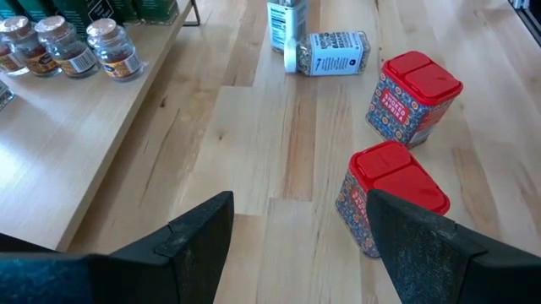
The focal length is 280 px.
**In the real world, how wide is the small jar at (110, 41) (cm)? Round it. Spell it out.**
four centimetres

**Determine the physical width of the red paprika tin at (418, 89). [cm] Round it. Spell it out.**
seven centimetres

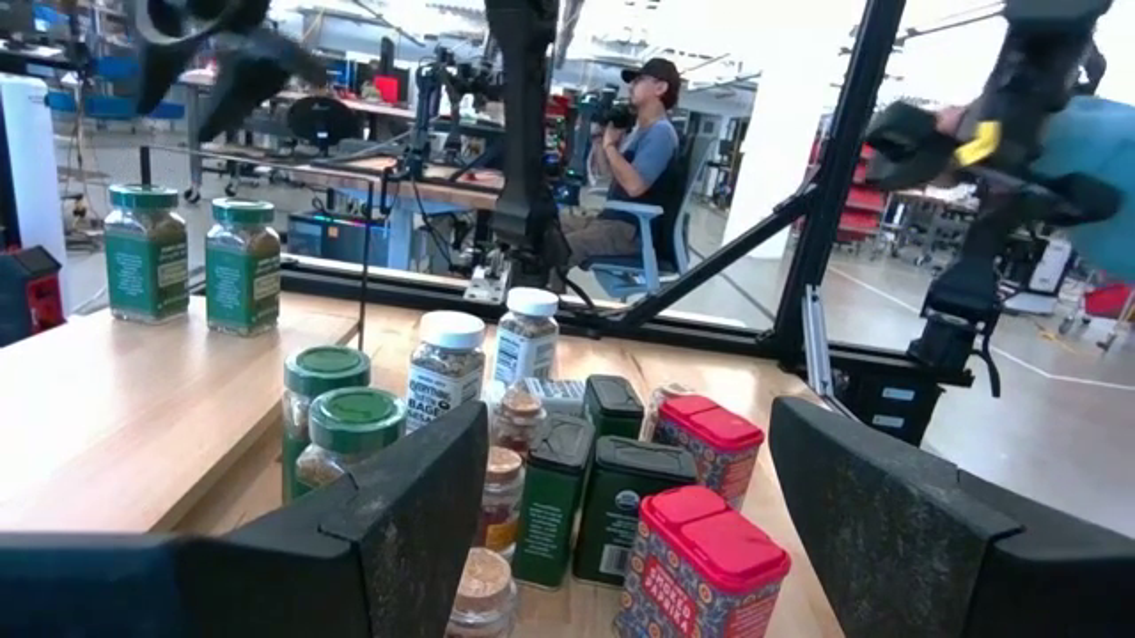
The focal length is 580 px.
**In the real world, how wide is the green box at (557, 458) (cm)? Round it. Spell it out.**
three centimetres

